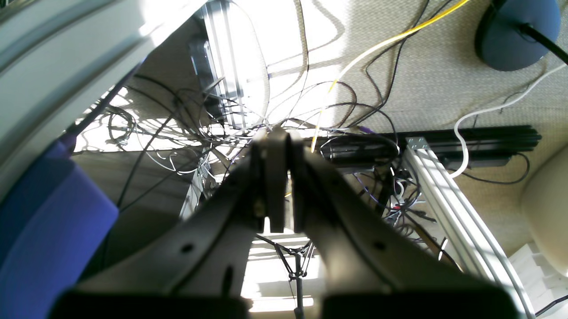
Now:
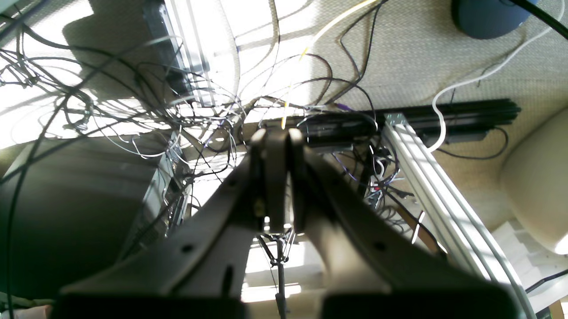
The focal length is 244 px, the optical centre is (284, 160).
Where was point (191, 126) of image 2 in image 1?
[220, 144]
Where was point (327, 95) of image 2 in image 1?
[350, 119]
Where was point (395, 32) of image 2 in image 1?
[419, 63]
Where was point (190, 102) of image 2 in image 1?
[221, 122]
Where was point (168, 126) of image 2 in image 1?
[199, 143]
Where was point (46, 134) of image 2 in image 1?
[89, 148]
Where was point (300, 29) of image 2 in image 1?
[328, 59]
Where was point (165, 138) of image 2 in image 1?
[196, 154]
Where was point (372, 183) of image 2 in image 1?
[393, 205]
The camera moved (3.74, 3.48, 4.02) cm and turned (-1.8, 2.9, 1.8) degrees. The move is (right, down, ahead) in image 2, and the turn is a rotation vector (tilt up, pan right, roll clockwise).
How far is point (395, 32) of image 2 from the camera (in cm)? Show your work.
Match in image 1: (419, 63)
Lens distortion: small
Corrected for the turn = (419, 63) rotated by (1.8, -2.9, -1.8) degrees = (402, 53)
Parallax in y = 53 − 32 = 21 px
Pixels from centre = 53 − 160 = -107 px
Depth = (focal length × move down − pixels from centre × move ahead) / parallax = (244 × 3.48 − (-107) × 4.02) / 21 = (849.12 − (-430.14)) / 21 = 1279.26 / 21 = 60.9 cm
